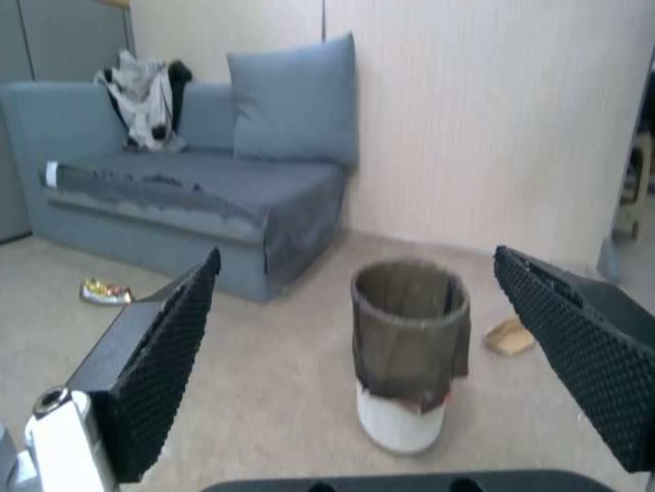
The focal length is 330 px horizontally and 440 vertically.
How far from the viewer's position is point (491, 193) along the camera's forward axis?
5.274 feet

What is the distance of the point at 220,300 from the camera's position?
124.4 centimetres

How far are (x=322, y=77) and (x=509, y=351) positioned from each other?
118.1 centimetres

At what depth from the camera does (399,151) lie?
67.18 inches

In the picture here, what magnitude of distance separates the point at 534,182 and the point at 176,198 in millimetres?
1535

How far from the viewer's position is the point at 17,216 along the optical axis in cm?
168.4

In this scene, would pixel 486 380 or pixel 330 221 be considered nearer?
pixel 486 380

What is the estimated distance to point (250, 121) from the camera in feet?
5.679

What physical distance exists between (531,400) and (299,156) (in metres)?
1.246

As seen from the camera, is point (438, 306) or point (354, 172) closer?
point (438, 306)

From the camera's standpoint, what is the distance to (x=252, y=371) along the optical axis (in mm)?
937

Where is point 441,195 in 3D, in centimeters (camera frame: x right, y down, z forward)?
(57.2, -20.7, 169.0)

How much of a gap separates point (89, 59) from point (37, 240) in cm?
81.1

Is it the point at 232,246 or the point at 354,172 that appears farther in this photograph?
the point at 354,172

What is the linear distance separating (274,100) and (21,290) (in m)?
1.194

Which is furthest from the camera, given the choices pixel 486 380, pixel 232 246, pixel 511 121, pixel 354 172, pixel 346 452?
pixel 354 172

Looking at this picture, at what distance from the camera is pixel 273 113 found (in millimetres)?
1690

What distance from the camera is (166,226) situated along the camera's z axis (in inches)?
52.73

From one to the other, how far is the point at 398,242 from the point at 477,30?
0.809m

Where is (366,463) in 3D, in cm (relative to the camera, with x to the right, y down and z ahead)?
(8.1, 33.4, 70.5)

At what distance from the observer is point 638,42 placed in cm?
128.3

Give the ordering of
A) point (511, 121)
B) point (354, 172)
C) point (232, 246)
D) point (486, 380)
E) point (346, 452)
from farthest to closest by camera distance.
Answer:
1. point (354, 172)
2. point (511, 121)
3. point (232, 246)
4. point (486, 380)
5. point (346, 452)

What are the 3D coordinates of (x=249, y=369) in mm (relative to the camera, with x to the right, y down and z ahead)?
(-219, 250, 947)
